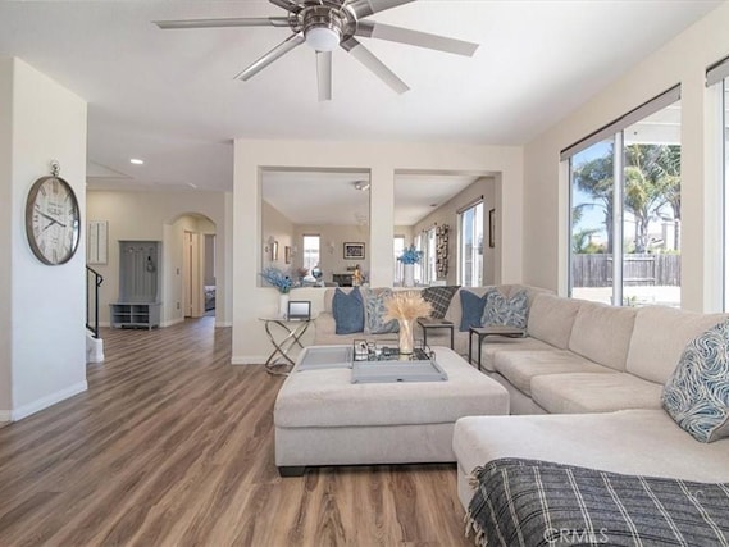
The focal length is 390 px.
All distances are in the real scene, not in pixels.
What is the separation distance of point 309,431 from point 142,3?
2.64m

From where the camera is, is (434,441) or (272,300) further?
(272,300)

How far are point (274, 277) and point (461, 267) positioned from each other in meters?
4.41

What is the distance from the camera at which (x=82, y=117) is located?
3.73 m

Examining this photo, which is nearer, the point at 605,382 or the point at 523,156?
the point at 605,382

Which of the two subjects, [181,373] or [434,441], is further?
[181,373]

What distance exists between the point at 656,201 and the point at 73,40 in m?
4.36

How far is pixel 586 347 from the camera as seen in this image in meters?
2.86

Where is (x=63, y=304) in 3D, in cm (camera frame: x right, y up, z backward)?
(-260, -27, -347)

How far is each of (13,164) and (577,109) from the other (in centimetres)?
476

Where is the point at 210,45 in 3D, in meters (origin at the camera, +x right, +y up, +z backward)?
(-1.06, 1.58, -2.74)

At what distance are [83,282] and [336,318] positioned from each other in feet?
7.89

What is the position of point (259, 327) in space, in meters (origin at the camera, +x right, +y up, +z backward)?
(-1.27, -0.65, -4.81)

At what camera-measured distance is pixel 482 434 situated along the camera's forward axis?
153 cm

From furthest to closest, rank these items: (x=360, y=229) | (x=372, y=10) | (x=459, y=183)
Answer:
1. (x=360, y=229)
2. (x=459, y=183)
3. (x=372, y=10)

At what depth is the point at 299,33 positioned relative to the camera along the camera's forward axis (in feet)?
6.77

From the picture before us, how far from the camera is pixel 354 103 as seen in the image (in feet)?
12.0

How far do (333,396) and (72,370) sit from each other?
2.87 meters

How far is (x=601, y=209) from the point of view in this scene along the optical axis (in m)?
3.56

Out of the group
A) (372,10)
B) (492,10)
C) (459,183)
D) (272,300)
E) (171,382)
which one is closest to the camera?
(372,10)

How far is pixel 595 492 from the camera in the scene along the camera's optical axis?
1080 mm

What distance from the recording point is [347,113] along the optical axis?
390 cm

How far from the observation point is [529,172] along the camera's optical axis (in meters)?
4.77
